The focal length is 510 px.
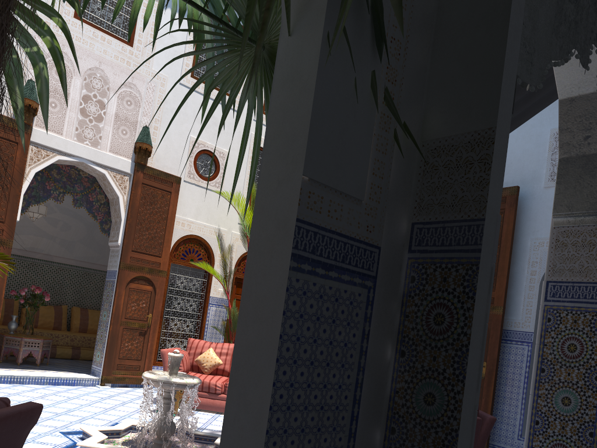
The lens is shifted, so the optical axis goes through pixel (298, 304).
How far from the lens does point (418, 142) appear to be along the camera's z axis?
1.60 meters

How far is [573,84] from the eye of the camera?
2.21 metres

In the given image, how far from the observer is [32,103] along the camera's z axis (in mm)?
4899

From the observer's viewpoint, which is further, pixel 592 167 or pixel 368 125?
pixel 592 167

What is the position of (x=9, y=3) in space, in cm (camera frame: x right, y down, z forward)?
(-65, -68, 115)

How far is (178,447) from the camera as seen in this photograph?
3.60 metres

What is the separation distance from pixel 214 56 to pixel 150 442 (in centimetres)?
269

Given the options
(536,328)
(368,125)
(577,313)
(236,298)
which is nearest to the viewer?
(368,125)

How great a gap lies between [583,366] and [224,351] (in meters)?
3.88

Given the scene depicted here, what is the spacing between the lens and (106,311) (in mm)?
5751

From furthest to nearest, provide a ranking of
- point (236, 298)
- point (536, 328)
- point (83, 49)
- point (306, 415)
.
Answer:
point (236, 298), point (83, 49), point (536, 328), point (306, 415)

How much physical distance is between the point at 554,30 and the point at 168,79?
532 centimetres

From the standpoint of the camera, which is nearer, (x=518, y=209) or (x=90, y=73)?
(x=518, y=209)

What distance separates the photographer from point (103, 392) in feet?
17.3

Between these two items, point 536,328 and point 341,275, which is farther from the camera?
point 536,328

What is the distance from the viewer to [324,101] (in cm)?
128

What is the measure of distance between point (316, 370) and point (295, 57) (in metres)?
0.75

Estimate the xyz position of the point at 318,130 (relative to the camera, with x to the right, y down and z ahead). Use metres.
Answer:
(0.05, -0.44, 1.27)

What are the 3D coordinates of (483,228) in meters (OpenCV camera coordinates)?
(0.51, -0.21, 1.41)

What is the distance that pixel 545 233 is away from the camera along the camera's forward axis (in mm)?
4618

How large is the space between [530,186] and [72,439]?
442 centimetres

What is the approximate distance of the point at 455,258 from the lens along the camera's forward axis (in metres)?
1.46

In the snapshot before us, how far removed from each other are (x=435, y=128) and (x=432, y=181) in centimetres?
17
